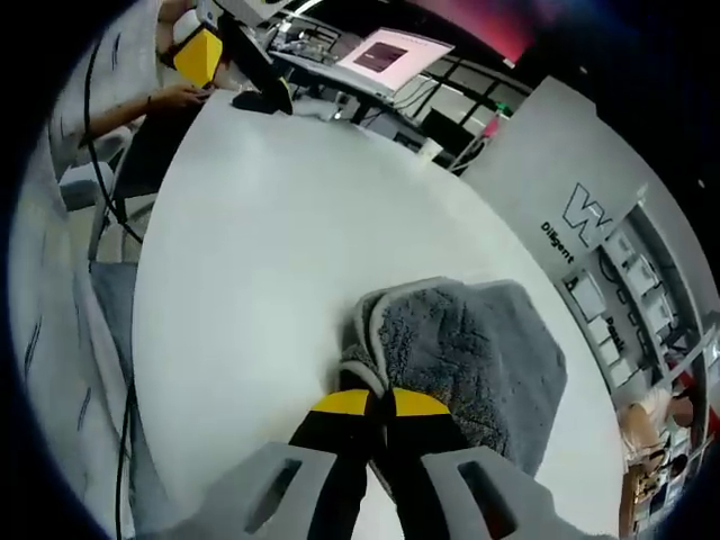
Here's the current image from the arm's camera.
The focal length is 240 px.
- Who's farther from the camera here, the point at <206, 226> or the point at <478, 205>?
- The point at <478, 205>.
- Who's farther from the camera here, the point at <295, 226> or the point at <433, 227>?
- The point at <433, 227>.
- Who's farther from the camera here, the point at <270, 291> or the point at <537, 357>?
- The point at <537, 357>.
